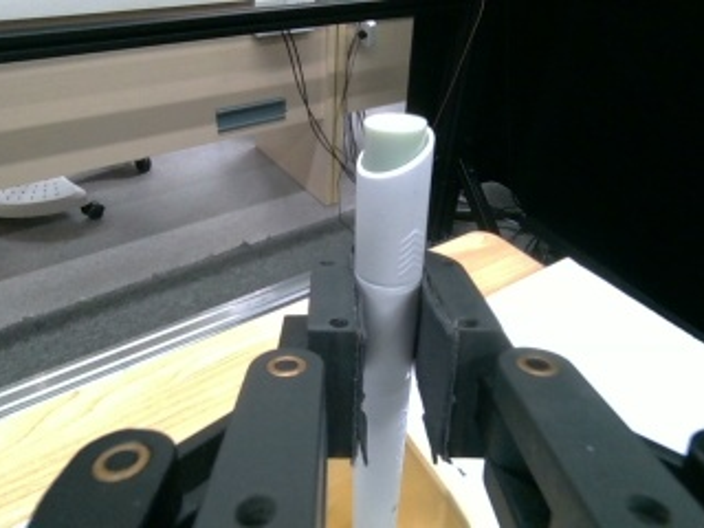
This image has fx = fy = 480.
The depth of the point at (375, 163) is 85 mm.
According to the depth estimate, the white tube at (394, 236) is 89 mm from the camera.
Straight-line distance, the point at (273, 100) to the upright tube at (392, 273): 1378 mm.
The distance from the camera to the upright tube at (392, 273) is 92 mm.
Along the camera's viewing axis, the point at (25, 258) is 1404 mm out.
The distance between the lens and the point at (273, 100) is 1364 mm.
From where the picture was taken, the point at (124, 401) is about 339 mm away.
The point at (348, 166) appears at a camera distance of 1632 mm.
